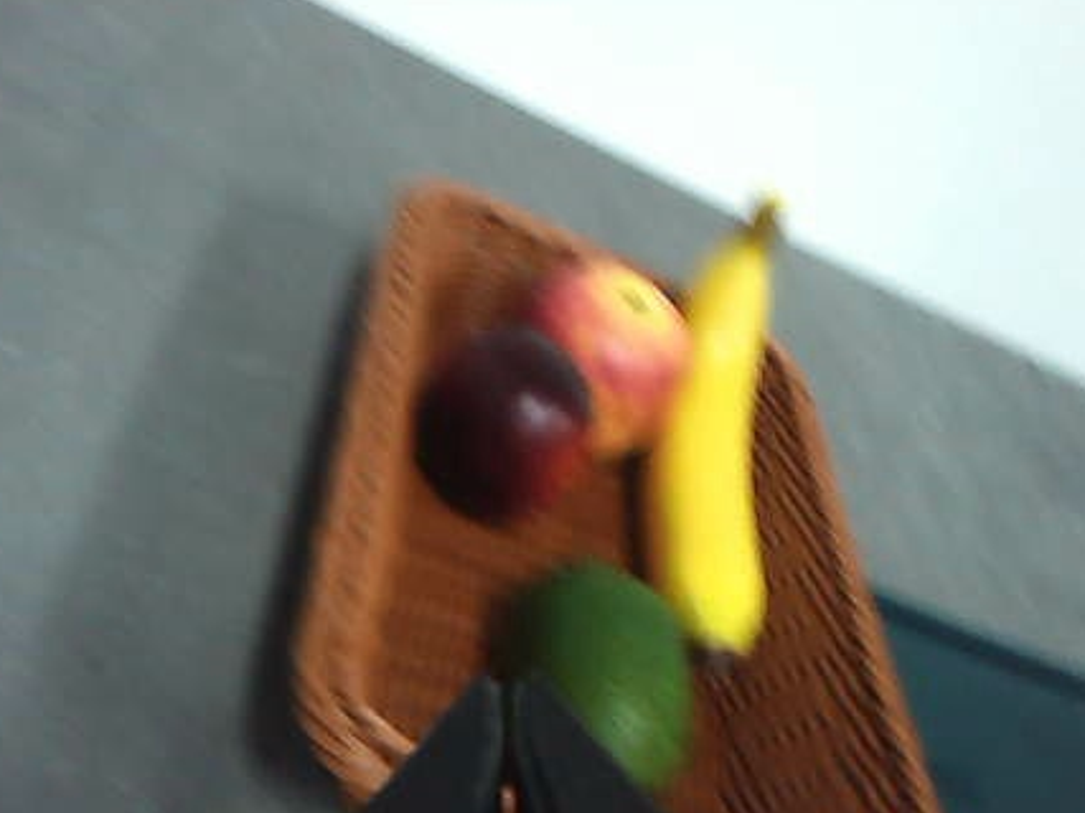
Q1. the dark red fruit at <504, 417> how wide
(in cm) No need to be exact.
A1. 6

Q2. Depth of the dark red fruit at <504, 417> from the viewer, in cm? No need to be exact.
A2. 38

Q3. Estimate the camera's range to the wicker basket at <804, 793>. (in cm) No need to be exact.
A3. 36

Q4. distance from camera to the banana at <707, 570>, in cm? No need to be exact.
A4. 40

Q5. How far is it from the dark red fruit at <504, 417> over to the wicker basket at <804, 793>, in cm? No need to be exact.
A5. 15

